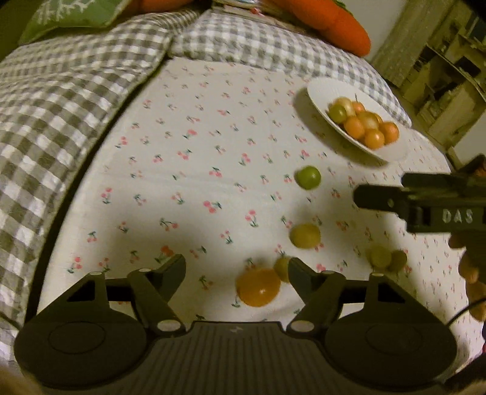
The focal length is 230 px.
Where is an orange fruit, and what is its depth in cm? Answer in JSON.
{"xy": [258, 286], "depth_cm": 17.1}
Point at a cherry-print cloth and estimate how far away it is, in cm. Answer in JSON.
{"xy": [191, 174], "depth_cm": 23.8}
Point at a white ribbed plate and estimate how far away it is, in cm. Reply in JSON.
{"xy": [323, 89], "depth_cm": 33.7}
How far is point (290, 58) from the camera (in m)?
0.37
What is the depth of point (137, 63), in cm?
28.1
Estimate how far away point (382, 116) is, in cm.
35.1
